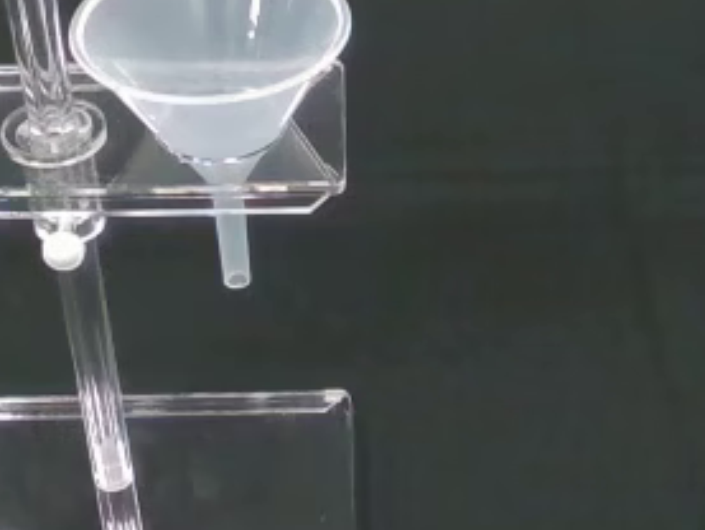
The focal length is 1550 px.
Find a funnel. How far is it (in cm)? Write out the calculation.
Pixel: (212, 42)
Opposite edges: (160, 144), (349, 19)
Apparent size = √((349 - 160)² + (144 - 19)²) = 227 px
True size ≈ 7.3 cm
Depth = focal length · true size / apparent size = 1550 · 7.3 / 227 = 49.8 cm
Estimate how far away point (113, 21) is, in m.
0.511
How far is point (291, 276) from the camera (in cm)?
74.5
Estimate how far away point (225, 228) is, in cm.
54.7
